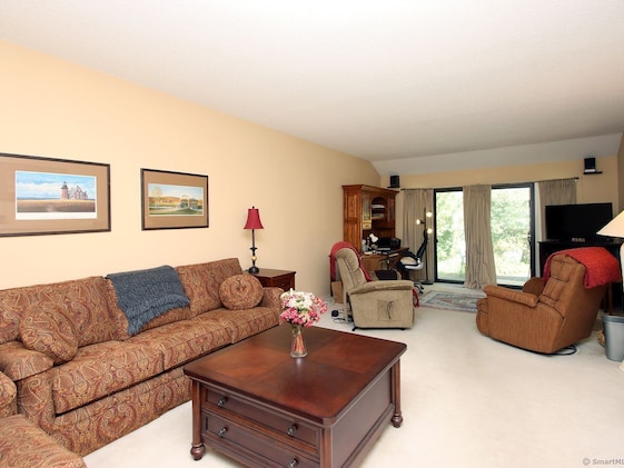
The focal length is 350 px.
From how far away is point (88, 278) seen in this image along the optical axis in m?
2.79

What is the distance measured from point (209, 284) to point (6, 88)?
2.17 m

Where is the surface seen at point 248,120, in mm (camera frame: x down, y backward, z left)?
(-1420, -4392, 788)

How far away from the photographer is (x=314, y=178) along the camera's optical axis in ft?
18.5

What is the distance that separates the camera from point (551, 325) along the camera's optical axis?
10.6 ft

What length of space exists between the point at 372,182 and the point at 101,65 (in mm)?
5475

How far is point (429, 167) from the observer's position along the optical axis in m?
7.06

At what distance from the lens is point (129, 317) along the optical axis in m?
2.78

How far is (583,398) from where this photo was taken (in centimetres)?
254

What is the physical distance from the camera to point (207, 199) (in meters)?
3.93

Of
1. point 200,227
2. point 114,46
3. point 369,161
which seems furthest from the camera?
point 369,161

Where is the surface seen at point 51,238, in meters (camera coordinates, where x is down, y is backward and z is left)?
(0.03, -2.75, 2.01)

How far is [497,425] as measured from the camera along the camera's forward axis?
2247 mm

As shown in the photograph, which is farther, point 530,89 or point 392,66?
point 530,89

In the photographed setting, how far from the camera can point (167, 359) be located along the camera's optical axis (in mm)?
2513

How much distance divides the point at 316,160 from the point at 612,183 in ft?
16.0

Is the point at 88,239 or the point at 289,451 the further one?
the point at 88,239

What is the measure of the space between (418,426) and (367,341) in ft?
2.01

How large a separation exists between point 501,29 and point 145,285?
330 centimetres

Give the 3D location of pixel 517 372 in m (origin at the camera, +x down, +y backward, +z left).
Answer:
(1.21, -3.00, -1.80)

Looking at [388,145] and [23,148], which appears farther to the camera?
[388,145]

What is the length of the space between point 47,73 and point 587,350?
5409 millimetres

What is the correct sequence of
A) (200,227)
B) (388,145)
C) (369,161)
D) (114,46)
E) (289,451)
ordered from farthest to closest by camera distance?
1. (369,161)
2. (388,145)
3. (200,227)
4. (114,46)
5. (289,451)
